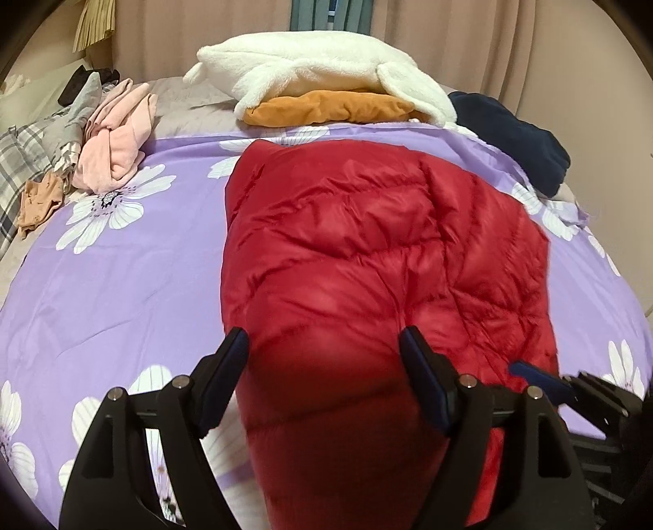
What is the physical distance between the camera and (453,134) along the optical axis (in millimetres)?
364

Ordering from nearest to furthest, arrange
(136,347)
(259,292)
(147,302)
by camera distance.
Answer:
(259,292), (136,347), (147,302)

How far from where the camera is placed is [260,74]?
0.312 m

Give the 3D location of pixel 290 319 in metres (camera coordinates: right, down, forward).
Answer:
(-0.014, 0.020, 0.093)

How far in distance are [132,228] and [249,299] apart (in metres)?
0.284

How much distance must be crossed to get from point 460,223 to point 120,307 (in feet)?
0.944

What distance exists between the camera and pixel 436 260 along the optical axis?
0.106 m

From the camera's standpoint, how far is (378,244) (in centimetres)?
10.3

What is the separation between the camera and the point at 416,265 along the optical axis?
0.341ft

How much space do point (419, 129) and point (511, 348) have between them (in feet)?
1.286

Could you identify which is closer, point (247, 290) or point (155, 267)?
point (247, 290)

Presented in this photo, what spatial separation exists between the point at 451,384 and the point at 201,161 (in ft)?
1.538

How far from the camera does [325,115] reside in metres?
0.363

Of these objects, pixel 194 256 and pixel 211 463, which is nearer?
pixel 211 463

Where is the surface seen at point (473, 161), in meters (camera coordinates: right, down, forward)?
(0.272, -0.199, 0.384)

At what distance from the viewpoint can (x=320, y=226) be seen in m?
0.100

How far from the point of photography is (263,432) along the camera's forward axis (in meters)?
0.086

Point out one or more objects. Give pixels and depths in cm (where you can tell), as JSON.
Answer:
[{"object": "bed", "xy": [123, 285], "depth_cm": 20.2}, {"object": "navy garment", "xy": [514, 139], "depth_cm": 36.5}, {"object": "white fleece garment", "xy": [318, 65], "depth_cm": 32.5}, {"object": "pink garment", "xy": [116, 143]}]
